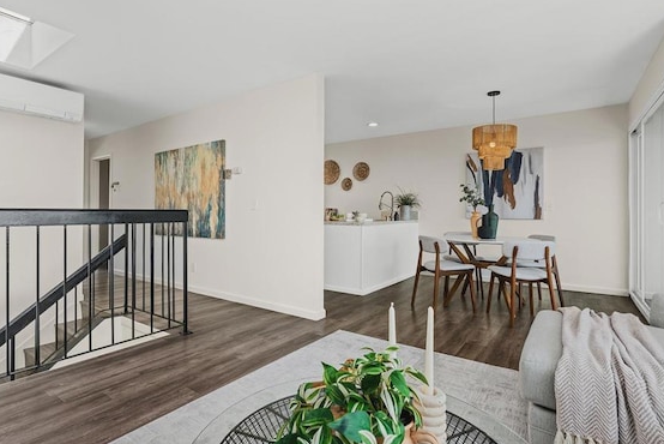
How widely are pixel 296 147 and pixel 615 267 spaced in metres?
4.27

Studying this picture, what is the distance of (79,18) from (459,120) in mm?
4746

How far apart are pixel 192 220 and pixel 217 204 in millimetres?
585

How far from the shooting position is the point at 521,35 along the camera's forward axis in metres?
2.95

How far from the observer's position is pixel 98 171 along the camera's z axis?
6.83 meters

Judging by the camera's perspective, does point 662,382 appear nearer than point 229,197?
Yes

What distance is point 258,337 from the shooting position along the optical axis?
308cm

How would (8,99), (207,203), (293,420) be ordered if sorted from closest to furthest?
(293,420)
(8,99)
(207,203)

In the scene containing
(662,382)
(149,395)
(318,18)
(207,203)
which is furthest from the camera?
(207,203)

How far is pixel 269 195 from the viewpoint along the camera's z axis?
4.06 meters

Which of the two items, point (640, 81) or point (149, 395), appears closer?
point (149, 395)

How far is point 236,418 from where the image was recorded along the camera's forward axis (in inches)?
41.3

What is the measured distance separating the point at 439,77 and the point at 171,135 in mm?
3604

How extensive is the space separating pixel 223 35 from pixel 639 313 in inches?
191

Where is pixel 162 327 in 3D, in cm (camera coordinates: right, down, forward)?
(-160, 99, 345)

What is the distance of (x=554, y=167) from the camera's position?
5.27m

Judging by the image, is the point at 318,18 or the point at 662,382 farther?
the point at 318,18

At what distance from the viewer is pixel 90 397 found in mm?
2012

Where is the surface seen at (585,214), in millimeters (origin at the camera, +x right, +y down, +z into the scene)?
(3289, -102, 5068)

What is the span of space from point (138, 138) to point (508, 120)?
18.3ft

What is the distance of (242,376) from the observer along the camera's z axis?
2334mm

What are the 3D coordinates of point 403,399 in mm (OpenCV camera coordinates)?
(142, 357, 766)

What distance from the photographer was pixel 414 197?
6334mm
